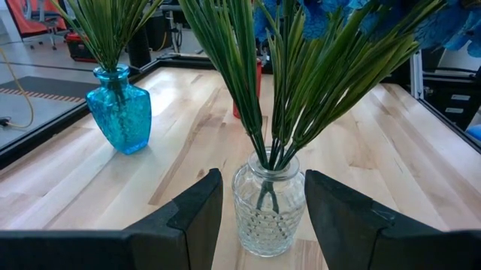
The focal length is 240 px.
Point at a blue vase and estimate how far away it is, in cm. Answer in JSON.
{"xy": [117, 101], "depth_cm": 33.3}
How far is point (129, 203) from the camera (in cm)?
29.6
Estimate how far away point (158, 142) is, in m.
0.41
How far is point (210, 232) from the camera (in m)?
0.08
